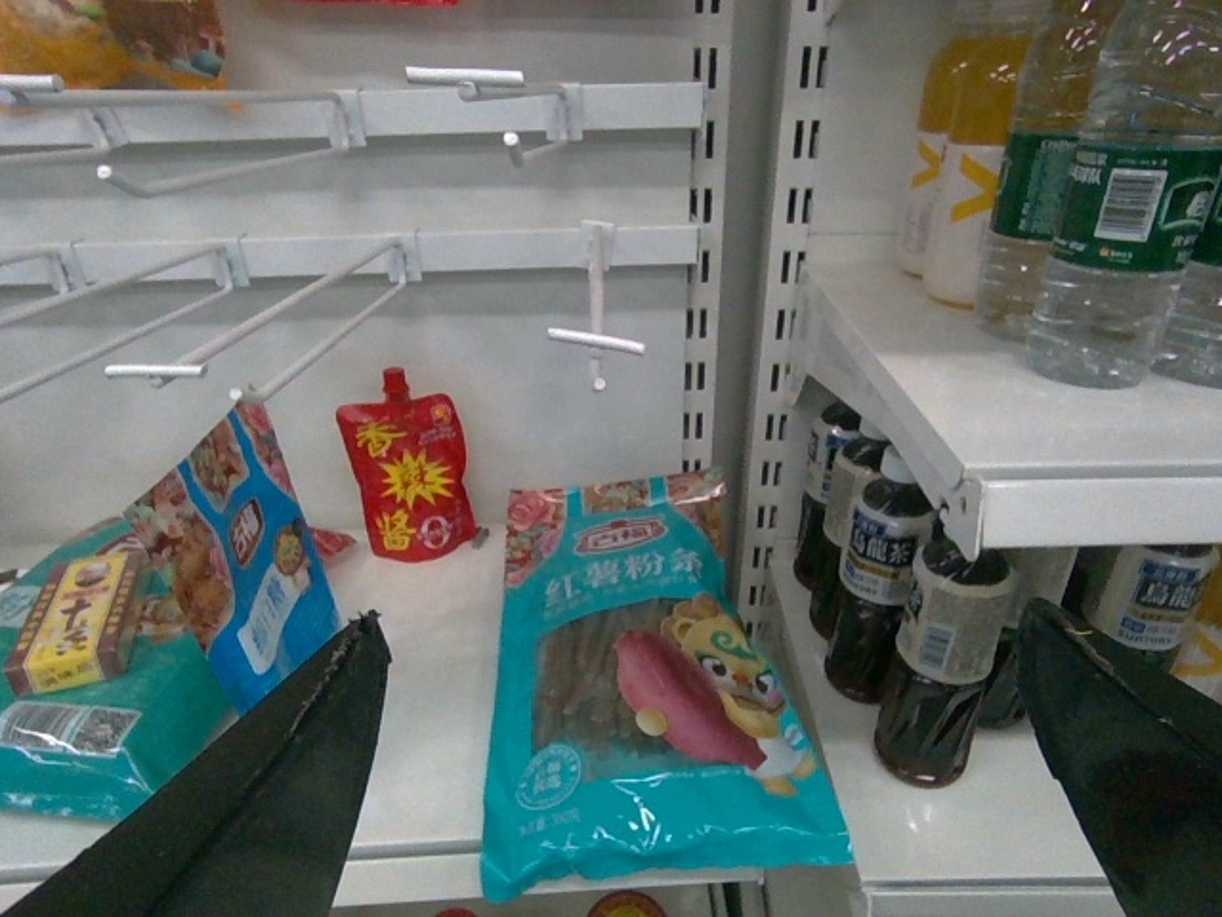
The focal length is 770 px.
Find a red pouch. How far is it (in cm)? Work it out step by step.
Pixel: (409, 478)
Edges: (356, 478), (466, 448)
Size in the image = √((466 − 356)² + (478 − 448)²) = 114 px
True size ≈ 9.5 cm
Distance from the camera = focal length × true size / size in the image = 770 × 9.5 / 114 = 64.2 cm
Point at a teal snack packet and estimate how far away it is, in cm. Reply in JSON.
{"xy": [638, 686], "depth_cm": 48.4}
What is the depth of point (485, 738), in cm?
50.9
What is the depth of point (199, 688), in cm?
49.5
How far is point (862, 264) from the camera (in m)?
0.63
